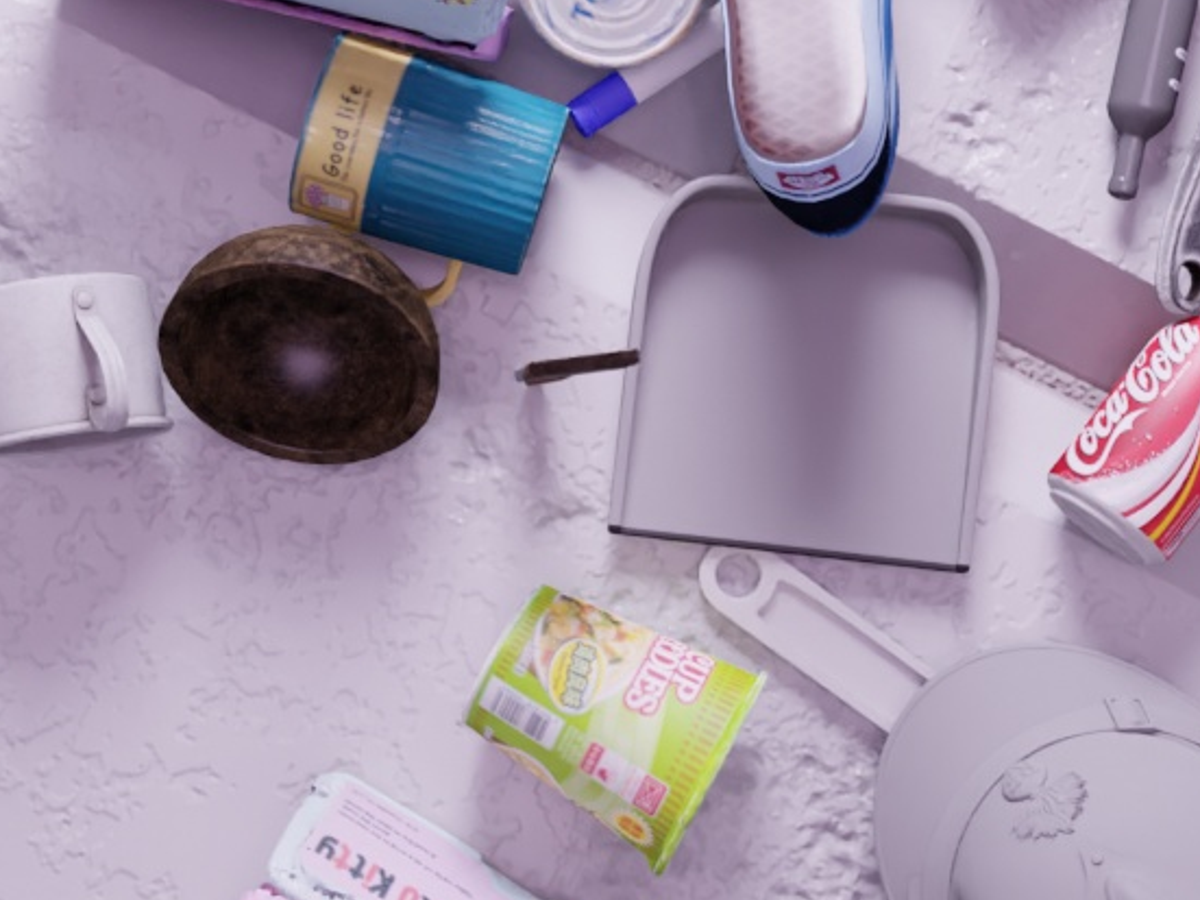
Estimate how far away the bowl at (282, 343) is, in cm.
87.1
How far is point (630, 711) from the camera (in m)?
0.815
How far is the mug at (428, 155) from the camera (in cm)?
88.6
